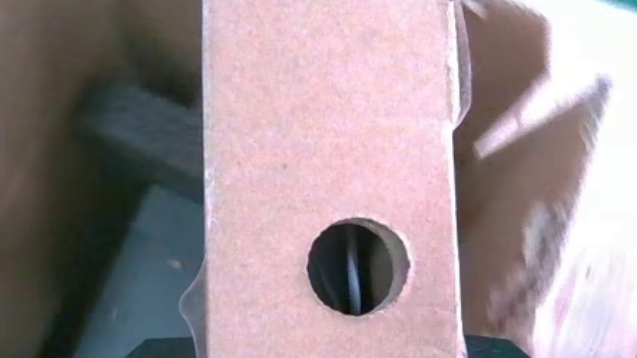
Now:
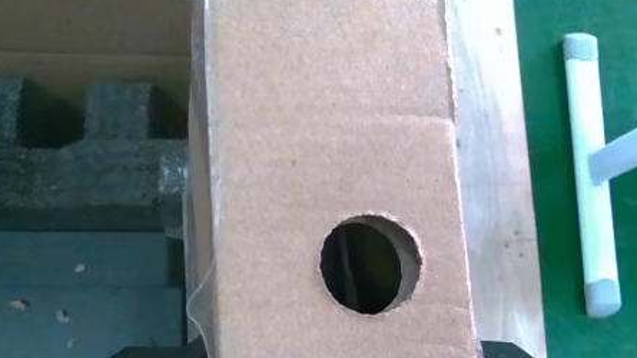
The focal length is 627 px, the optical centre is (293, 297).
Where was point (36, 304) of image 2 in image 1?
[188, 266]
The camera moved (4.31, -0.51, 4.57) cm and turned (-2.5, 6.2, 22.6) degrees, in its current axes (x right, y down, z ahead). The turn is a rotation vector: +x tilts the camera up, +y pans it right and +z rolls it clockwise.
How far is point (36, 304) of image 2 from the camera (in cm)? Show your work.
In image 1: (188, 266)
Lens distortion: small
Without the rotation = (188, 266) rotated by (2.5, -6.2, -22.6) degrees = (109, 295)
Parallax in x = 109 − 36 = 73 px
Pixels from centre = 109 − 293 = -184 px
Depth = (focal length × move right − pixels from centre × move ahead) / parallax = (627 × 4.31 − (-184) × 4.57) / 73 = (2702.37 − (-840.88)) / 73 = 3543.25 / 73 = 48.5 cm
